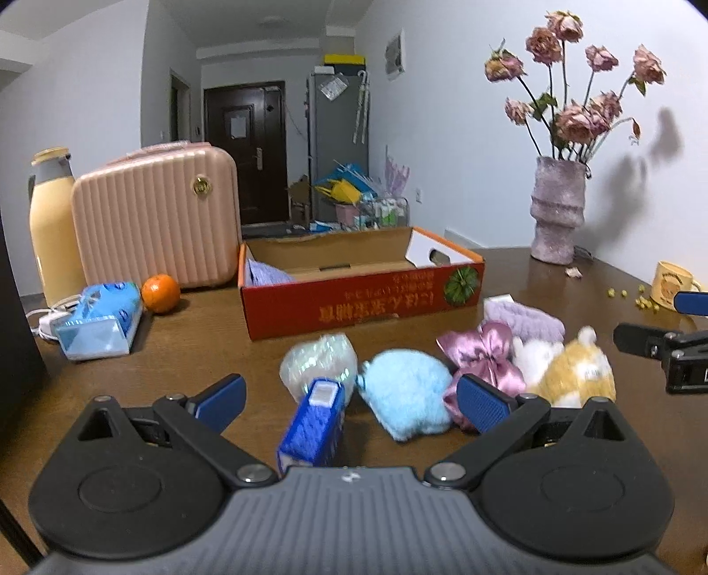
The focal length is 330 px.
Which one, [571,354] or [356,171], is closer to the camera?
[571,354]

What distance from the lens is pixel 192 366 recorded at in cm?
32.6

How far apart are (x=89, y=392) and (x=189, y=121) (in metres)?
4.105

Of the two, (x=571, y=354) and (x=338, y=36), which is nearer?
(x=571, y=354)

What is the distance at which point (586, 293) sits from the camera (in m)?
0.491

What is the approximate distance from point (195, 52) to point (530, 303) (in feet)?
15.539

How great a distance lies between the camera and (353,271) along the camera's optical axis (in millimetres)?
589

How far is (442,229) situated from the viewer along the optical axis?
1676 millimetres

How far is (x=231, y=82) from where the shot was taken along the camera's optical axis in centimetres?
364.5

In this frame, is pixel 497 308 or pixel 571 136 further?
pixel 571 136

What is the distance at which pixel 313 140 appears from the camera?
2.739 metres

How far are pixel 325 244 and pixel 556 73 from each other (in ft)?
2.922

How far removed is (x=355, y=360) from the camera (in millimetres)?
263

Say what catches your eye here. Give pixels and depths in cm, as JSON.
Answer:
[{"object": "blue tissue pack", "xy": [314, 420], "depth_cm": 19.4}, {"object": "blue wipes pack", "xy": [100, 318], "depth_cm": 30.8}, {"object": "red cardboard box", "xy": [363, 296], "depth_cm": 39.2}, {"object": "yellow-and-white plush", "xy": [571, 371], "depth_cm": 16.5}, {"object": "pink satin bow", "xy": [480, 349], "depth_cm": 25.9}, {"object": "pink case", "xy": [155, 216], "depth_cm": 44.3}]

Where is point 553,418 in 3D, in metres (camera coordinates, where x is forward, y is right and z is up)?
(0.083, 0.062, -0.038)

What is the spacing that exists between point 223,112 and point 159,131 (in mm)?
1765

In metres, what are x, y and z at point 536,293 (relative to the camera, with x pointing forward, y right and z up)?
(0.495, 0.309, 0.004)

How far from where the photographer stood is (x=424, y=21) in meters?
1.385
